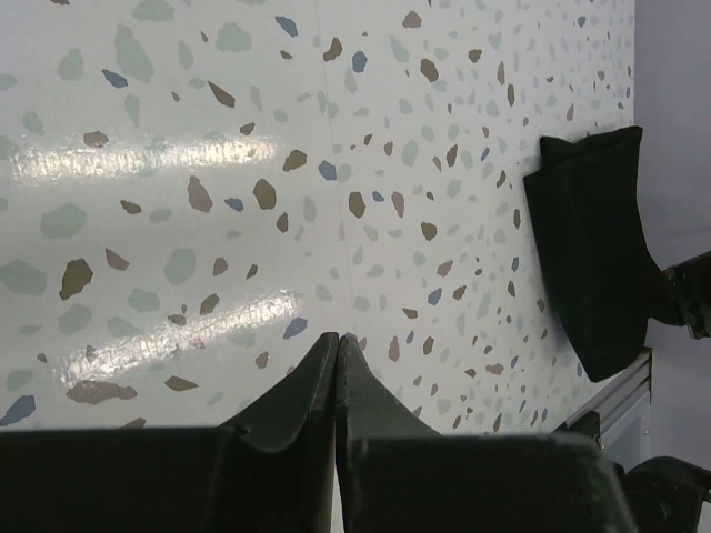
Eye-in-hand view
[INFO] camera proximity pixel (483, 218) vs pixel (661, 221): pixel (483, 218)
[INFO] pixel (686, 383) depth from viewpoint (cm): 66
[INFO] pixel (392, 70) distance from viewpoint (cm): 32
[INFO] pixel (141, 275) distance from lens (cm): 23
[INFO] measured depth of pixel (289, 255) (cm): 28
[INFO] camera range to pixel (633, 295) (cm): 49
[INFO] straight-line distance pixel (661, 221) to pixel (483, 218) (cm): 39
